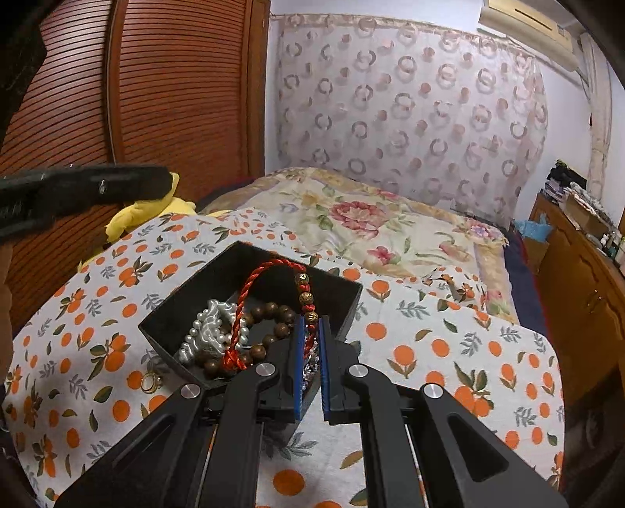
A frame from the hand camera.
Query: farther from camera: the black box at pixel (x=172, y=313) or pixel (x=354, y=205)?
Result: pixel (x=354, y=205)
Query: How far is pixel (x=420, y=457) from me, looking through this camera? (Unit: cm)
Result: 4.8 centimetres
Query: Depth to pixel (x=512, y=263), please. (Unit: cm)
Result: 79.8 centimetres
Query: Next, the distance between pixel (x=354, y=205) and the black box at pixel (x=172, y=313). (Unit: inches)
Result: 41.2 inches
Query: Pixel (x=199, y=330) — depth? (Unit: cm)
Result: 18.8 centimetres
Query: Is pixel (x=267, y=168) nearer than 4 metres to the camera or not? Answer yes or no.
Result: yes
